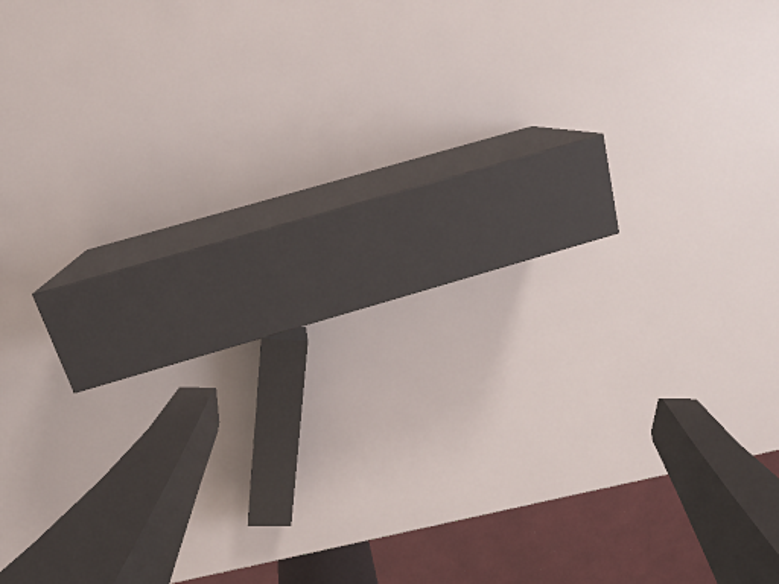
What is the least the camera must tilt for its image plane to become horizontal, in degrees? 18
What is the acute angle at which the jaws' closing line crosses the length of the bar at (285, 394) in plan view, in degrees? 85
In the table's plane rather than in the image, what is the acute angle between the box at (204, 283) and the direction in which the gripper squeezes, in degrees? 16
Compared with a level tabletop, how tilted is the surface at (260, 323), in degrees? 0
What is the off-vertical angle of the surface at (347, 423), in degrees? 90
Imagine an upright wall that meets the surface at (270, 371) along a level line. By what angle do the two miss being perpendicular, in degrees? 0
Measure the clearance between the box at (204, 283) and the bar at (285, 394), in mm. 21
